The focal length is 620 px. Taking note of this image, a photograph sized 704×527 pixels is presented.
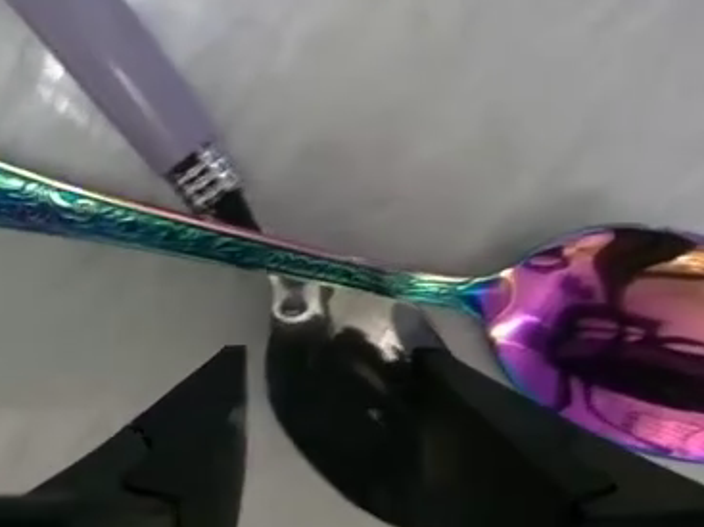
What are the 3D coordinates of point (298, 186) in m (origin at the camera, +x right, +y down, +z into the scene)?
(-0.011, -0.015, 0.118)

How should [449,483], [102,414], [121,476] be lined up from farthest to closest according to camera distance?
[102,414]
[449,483]
[121,476]

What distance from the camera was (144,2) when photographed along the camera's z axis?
0.106 metres

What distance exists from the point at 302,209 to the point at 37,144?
0.049 metres

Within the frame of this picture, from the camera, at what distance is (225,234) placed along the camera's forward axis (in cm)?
10.4

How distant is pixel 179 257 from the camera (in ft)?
0.364

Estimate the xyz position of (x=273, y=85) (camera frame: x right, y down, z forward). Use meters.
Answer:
(-0.015, -0.033, 0.114)

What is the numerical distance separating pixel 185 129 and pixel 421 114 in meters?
0.046

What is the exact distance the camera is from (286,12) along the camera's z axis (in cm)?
11.2

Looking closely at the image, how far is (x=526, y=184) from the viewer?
13.0cm

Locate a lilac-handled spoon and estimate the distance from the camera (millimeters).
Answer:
(85, 41), 98 millimeters

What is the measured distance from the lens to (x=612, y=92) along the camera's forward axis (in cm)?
13.1

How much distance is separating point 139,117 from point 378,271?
0.049m

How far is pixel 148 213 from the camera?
0.335 feet

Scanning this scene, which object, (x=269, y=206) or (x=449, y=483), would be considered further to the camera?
(x=269, y=206)

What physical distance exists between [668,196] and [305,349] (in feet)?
0.277

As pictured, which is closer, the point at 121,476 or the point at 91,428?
the point at 121,476

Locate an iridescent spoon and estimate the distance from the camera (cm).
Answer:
(227, 244), 10.6 cm

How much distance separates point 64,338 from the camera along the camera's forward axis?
11.0cm
